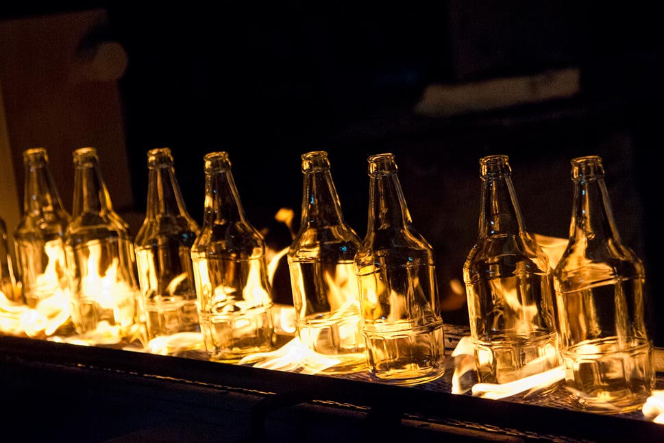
Q1. The length of the bottle shoulder seen at (597, 262) is what?
A1. It's 0.3 feet long.

Q2. The length of the clear glass bottle seen at (601, 304) is what?
A2. It's 0.8 feet long.

Q3. At what distance from the camera does the bottle shoulder seen at (597, 262) appear?
A3. Depth: 4.2 feet.

Q4. camera to the clear glass bottle seen at (601, 304) distance pls
A4. Looks like 4.2 feet.

Q5. Hey, how wide's the clear glass bottle seen at (601, 304)?
A5. Maybe 0.3 feet.

